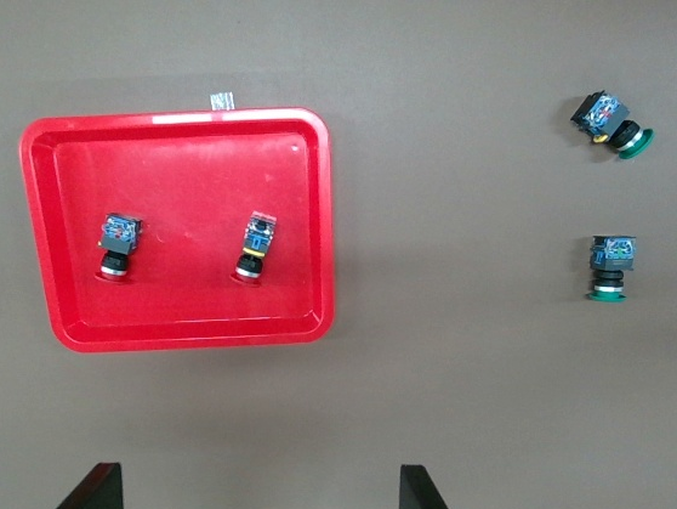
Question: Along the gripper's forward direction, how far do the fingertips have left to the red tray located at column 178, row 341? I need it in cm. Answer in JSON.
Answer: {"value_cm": 39.2}

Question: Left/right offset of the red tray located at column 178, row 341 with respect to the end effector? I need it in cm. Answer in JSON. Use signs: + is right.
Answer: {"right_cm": -12.5}

